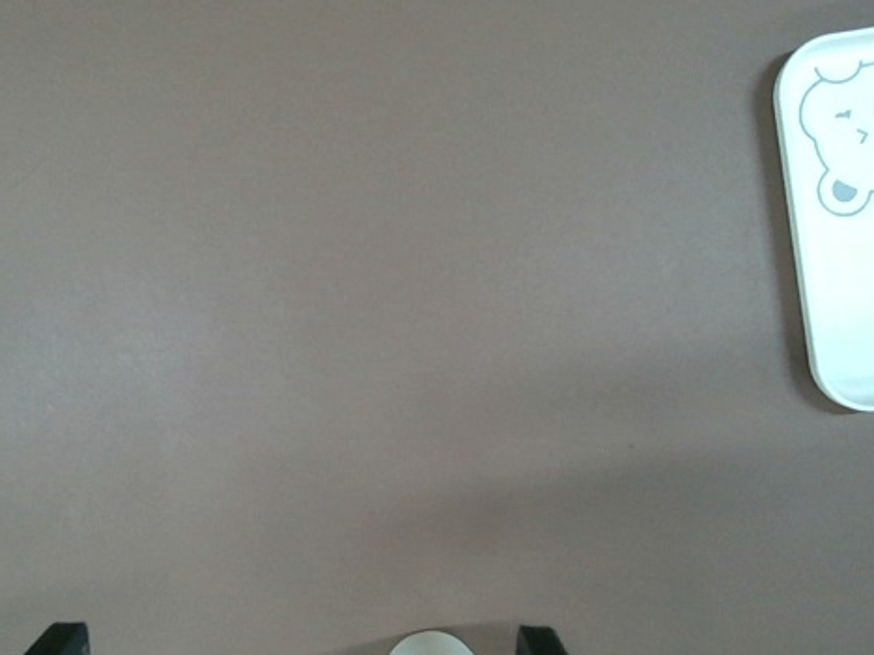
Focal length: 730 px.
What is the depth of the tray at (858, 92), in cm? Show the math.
True size ≈ 22.3 cm
Opposite edges: (857, 30), (857, 409)
Apparent size = 409 - 30 = 379 px
Distance = focal length * true size / apparent size = 730 * 22.3 / 379 = 43.0 cm
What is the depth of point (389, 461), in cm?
43.8
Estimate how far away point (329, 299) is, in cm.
43.5
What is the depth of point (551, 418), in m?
0.44
